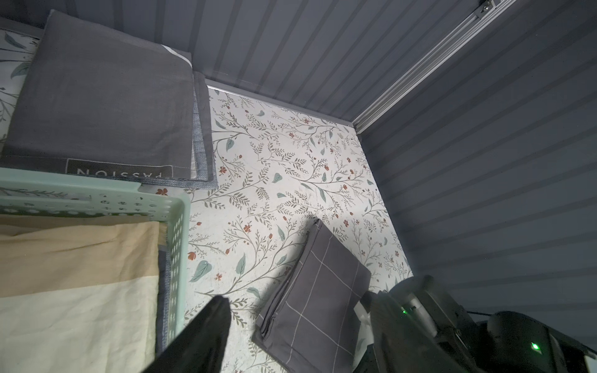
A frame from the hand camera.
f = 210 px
The woven label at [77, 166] sits 32.5 cm from the gripper's fingertips.
The pale mint-green perforated plastic basket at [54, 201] is positioned to the gripper's left.
